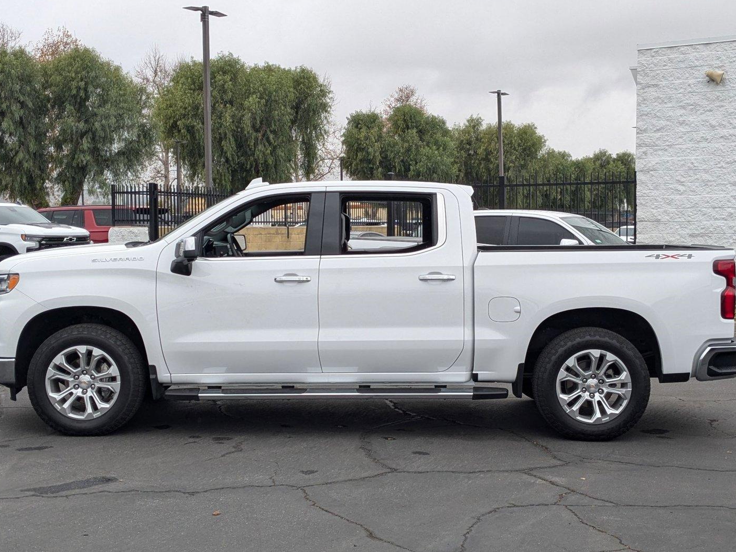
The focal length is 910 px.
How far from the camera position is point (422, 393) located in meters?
6.50

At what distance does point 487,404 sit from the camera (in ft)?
26.9

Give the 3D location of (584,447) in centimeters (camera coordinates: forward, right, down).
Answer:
(660, 157, 124)

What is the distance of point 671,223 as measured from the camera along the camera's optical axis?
49.7 feet

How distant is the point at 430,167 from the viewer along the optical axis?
6863 centimetres

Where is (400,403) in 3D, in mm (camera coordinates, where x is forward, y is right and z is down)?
(8203, 291, 1156)

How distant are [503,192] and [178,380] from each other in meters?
12.3

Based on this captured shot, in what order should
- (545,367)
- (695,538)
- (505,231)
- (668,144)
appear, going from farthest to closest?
(668,144), (505,231), (545,367), (695,538)

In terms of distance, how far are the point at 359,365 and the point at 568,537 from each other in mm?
2361

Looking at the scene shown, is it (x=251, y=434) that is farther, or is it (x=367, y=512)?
(x=251, y=434)

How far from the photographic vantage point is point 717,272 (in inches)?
261

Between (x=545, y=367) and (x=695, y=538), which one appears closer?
(x=695, y=538)

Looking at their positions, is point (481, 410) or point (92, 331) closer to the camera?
point (92, 331)

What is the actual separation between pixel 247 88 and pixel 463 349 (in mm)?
46236

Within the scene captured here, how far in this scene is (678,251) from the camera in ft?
21.9

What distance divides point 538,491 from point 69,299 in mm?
3624

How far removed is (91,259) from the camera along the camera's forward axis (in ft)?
22.1

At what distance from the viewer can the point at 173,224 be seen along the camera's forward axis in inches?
872

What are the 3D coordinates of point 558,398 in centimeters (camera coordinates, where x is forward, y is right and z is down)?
(664, 139, 90)

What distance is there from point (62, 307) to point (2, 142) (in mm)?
42010

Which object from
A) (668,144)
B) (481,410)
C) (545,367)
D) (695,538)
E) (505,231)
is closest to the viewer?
(695,538)

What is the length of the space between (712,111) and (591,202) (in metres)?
3.02

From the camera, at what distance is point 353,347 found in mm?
6600
